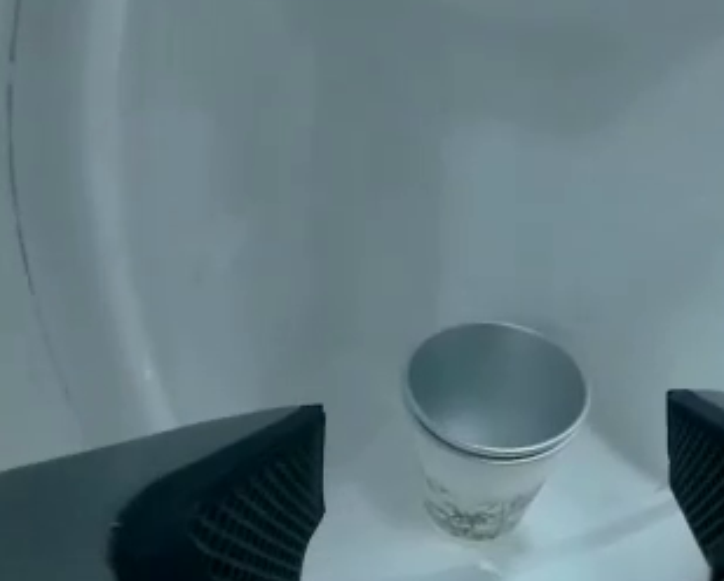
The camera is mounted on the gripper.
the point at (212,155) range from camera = 22.3 centimeters.
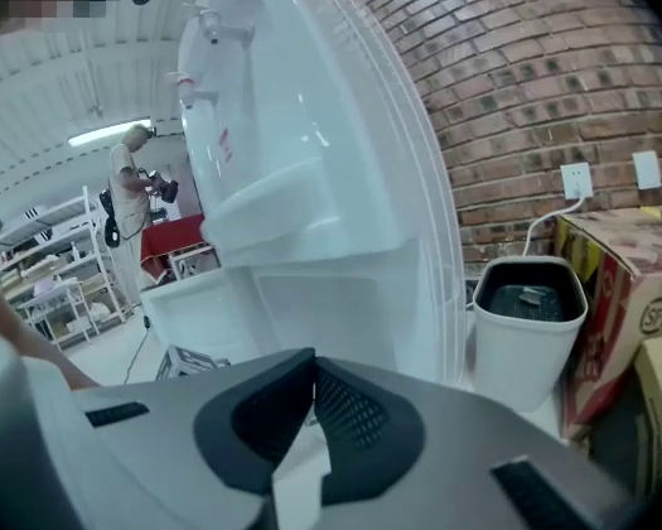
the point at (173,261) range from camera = 100.9 centimeters.
